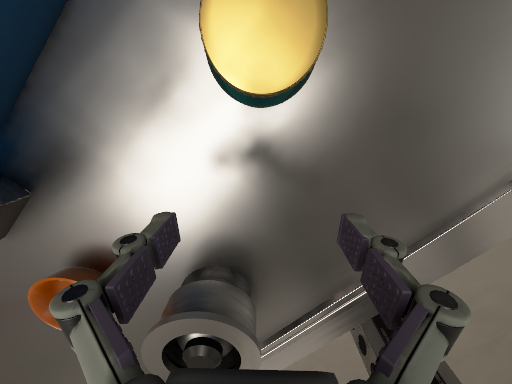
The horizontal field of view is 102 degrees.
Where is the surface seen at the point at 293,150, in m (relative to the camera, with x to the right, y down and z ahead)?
(0.038, -0.042, 0.209)

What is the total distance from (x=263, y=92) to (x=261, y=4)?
36 millimetres

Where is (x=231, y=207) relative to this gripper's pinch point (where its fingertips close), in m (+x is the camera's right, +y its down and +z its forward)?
(-0.029, -0.006, 0.095)

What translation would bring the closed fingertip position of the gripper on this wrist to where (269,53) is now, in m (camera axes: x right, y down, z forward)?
(0.005, -0.091, -0.037)

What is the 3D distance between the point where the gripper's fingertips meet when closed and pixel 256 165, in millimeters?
92

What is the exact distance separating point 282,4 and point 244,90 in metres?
0.040

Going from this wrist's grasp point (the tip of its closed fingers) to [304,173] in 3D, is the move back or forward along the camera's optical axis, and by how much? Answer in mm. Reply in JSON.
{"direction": "forward", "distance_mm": 80}

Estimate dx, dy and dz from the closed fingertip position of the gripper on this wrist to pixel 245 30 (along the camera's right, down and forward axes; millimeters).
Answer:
(-6, -100, -40)

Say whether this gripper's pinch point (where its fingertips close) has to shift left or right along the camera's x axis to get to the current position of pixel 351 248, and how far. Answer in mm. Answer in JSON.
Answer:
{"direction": "right", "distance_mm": 53}

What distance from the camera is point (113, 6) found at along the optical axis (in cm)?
16.7

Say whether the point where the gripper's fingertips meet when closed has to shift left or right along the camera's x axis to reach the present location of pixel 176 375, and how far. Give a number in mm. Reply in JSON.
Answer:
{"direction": "left", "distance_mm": 19}

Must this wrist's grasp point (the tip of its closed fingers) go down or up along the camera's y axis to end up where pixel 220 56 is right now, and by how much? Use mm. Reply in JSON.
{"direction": "up", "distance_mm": 90}

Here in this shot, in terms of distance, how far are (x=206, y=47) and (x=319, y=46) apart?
0.055 m

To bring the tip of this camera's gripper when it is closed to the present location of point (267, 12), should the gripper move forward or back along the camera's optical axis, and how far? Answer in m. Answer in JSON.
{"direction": "back", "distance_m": 0.043}

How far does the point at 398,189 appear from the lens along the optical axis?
0.224 m

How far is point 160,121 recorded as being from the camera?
0.199 m

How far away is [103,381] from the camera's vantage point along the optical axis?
2.25 inches

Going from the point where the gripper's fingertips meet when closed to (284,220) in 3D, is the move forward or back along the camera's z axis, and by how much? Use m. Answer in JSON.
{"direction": "forward", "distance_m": 0.101}

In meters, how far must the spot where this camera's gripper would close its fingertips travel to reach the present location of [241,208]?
0.097

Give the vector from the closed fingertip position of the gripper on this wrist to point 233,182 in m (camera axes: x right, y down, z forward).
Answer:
(-0.026, -0.033, 0.084)
